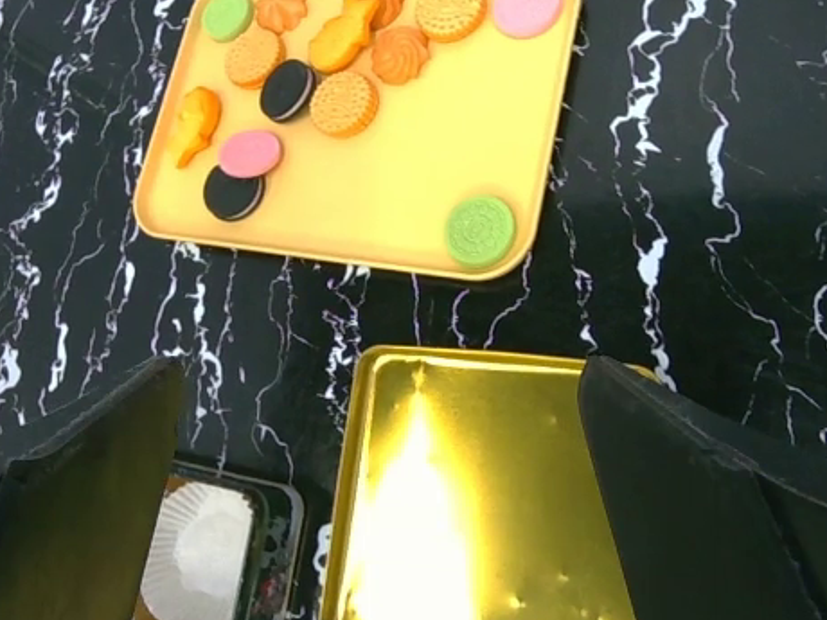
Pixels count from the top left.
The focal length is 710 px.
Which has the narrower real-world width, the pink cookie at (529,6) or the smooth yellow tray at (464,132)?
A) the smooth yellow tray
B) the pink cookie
B
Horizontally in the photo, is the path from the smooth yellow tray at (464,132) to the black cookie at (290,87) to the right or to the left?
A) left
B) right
A
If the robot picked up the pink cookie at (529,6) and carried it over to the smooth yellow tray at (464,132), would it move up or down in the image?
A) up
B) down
B
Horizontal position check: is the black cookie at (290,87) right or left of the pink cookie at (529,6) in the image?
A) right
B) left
B
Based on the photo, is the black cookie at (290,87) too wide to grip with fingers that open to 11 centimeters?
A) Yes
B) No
B
